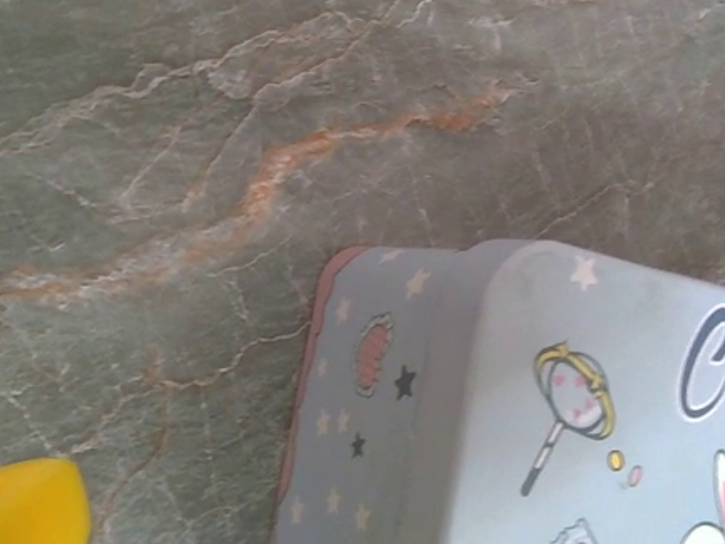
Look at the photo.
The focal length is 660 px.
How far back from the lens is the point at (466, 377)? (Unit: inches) About 4.1 in.
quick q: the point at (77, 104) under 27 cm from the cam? Yes.
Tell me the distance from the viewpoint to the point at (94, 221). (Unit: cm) About 14.8 cm.
